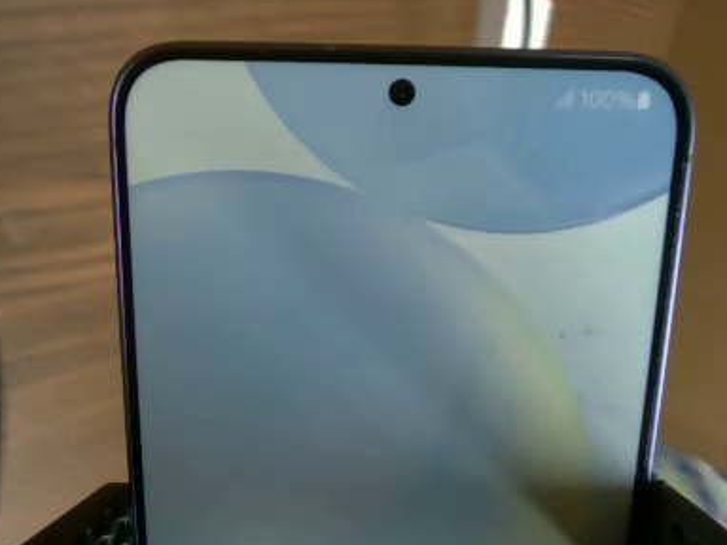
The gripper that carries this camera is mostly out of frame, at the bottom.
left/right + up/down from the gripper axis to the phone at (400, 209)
Right 0.5 centimetres and up 4.8 centimetres.
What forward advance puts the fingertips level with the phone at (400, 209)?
Approximately 0.6 centimetres.
